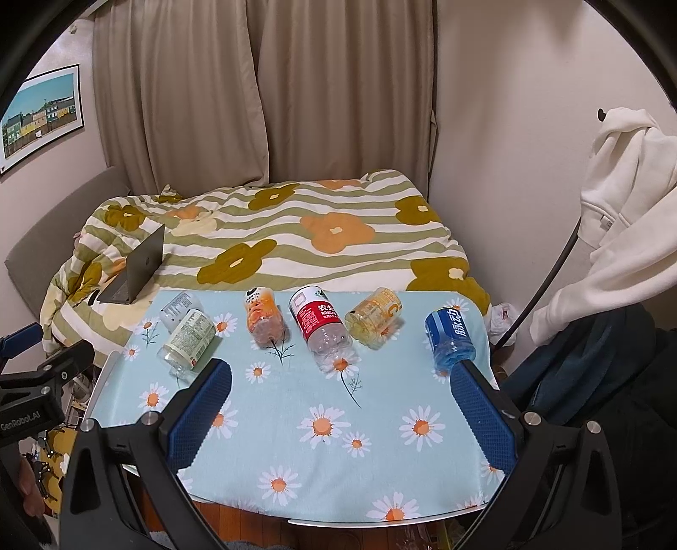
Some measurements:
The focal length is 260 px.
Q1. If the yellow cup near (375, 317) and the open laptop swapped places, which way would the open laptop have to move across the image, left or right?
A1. right

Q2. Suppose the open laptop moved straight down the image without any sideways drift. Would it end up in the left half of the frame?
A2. yes

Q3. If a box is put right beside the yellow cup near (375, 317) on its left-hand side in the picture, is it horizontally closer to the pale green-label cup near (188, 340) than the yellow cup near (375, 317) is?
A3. yes

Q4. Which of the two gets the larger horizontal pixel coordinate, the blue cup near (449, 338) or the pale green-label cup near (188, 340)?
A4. the blue cup

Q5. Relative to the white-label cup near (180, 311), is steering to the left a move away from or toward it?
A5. toward

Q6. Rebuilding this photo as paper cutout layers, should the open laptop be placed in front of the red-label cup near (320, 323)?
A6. no

